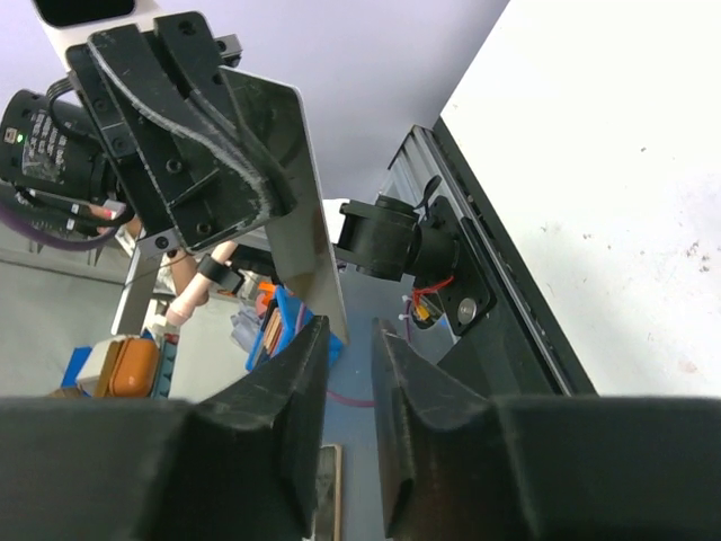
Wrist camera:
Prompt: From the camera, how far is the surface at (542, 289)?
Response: ~0.415m

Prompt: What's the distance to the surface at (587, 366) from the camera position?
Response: ~0.354m

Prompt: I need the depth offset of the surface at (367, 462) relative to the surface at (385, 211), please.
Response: ~0.157m

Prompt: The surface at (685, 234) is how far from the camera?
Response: ~0.309m

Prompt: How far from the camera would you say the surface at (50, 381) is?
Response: ~2.467m

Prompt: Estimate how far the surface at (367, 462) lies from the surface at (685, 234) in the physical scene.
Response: ~0.488m

